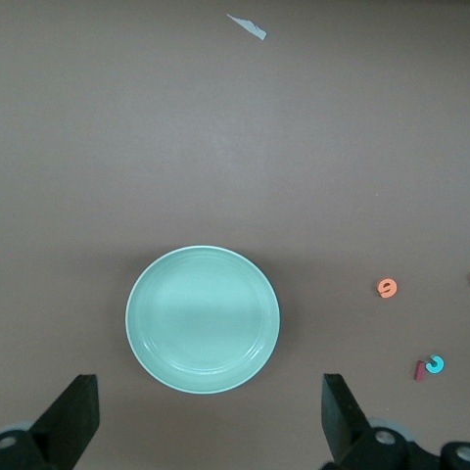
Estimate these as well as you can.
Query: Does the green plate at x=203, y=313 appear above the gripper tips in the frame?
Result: Yep.
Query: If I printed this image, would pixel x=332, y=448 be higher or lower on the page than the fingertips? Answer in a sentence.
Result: In the image, pixel x=332, y=448 appears lower than the fingertips.
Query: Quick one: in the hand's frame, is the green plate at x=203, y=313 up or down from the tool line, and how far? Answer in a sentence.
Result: Shift 6.8cm down.
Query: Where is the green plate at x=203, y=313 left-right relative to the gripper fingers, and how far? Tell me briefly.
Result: Best guess: 3.3cm to the left.
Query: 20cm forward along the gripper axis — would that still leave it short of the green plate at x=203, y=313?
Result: Yep.
